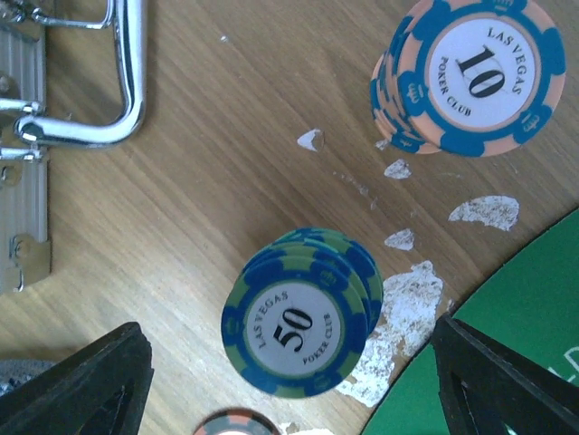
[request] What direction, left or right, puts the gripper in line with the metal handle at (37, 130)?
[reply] Left.
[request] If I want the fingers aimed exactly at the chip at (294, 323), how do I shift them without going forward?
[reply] Right: 0.0 centimeters / up: 0.4 centimeters.
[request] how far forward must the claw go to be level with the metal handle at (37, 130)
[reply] 4.1 centimeters.
